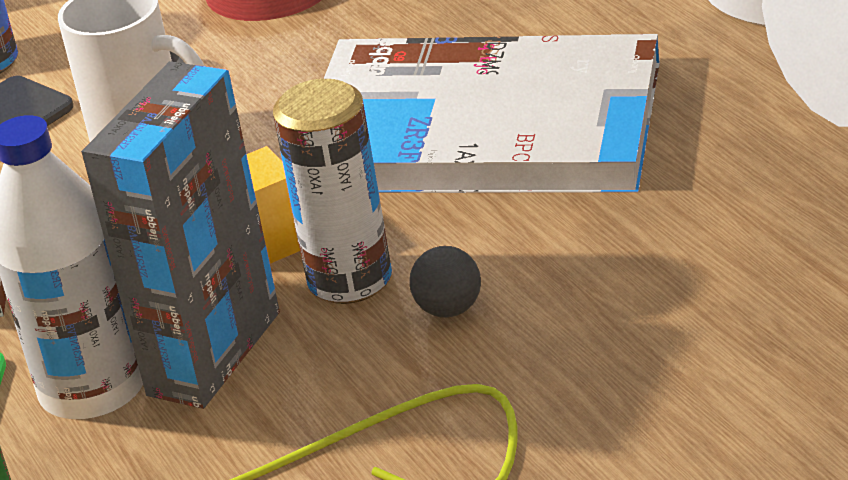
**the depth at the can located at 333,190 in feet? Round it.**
4 feet.

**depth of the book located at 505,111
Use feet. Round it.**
5 feet.

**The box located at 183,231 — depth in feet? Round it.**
4 feet.

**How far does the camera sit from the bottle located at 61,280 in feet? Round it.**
4 feet.

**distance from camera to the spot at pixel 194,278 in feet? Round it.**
4 feet.

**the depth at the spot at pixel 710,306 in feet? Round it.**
4 feet.

